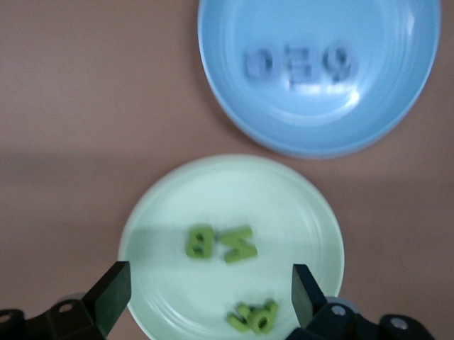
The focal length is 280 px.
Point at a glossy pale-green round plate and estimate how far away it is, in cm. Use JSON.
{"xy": [297, 205], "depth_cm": 23.8}
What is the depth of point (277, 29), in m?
0.221
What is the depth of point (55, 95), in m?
0.224
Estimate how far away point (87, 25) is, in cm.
21.8
